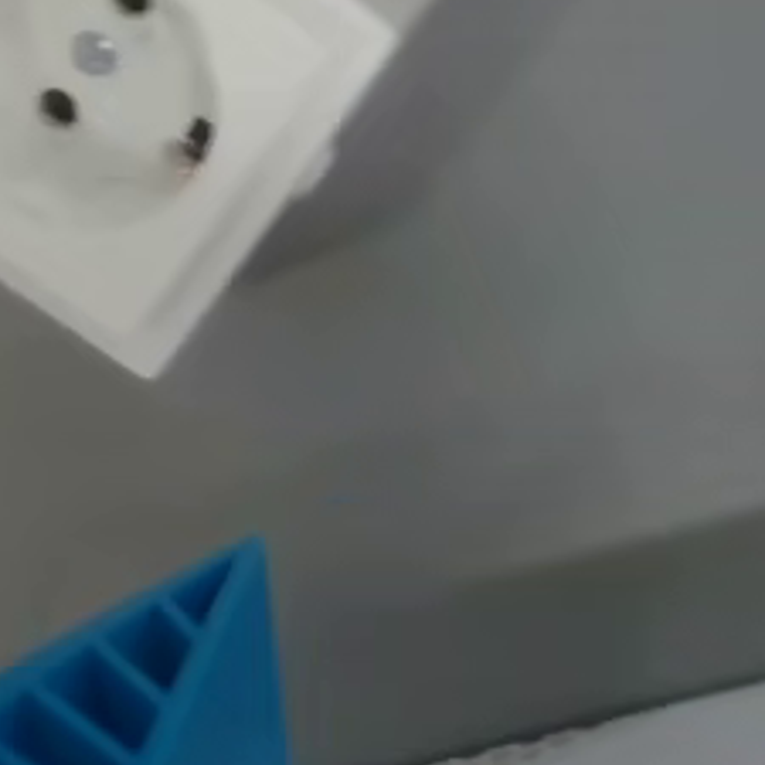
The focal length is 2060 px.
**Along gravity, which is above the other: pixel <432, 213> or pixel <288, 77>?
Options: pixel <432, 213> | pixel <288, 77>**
pixel <288, 77>

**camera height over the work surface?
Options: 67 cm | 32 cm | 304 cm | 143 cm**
32 cm

